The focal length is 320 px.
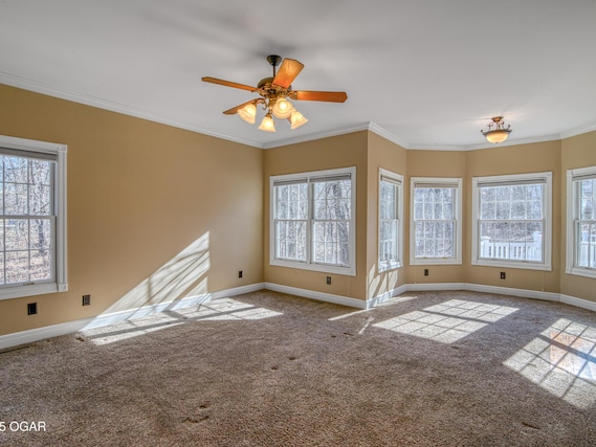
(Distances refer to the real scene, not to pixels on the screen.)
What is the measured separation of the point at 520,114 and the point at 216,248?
4730 mm

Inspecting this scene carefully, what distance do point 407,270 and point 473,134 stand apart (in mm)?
2558

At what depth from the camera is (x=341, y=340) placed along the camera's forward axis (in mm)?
3550

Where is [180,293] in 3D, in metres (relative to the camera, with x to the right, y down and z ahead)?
(-1.73, 1.03, 4.80)

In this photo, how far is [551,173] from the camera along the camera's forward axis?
5228 millimetres

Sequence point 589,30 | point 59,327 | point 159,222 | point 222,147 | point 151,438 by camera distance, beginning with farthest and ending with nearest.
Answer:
point 222,147
point 159,222
point 59,327
point 589,30
point 151,438

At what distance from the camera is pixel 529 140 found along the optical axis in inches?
212

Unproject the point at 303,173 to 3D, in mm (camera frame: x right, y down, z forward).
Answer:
(91, -849, 5476)

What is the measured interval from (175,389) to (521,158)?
609cm

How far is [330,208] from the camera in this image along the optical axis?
5286 mm

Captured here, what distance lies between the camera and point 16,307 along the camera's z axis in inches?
134

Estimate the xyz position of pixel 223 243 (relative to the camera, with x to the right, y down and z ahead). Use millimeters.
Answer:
(-1232, 330, 5402)

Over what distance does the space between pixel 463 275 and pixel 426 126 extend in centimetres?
297

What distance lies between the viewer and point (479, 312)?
4599 mm

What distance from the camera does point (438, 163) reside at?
5.95m

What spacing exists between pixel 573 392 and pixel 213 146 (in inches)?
202

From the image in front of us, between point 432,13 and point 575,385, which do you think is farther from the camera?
point 575,385

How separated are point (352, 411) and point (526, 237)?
4.91 meters

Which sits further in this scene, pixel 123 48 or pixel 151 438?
pixel 123 48

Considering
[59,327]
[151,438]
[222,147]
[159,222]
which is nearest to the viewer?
[151,438]

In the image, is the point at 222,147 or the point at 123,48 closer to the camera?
the point at 123,48

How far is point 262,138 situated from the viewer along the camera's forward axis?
18.7 ft

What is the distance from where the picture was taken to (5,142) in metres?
3.30
